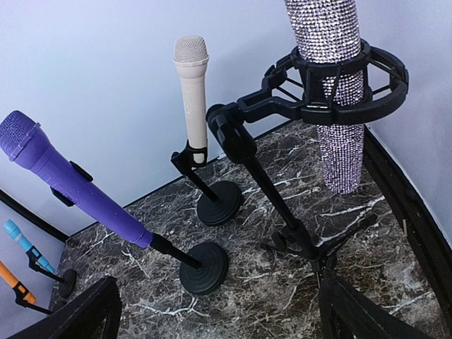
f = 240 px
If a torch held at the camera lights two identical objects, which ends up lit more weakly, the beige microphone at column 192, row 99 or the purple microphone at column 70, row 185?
The beige microphone.
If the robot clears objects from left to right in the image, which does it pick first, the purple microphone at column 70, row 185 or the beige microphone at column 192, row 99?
The purple microphone.
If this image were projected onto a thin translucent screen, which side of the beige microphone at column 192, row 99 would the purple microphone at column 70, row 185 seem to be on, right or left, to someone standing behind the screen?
Right.
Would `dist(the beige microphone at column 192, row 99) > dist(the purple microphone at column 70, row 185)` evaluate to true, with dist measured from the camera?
Yes.
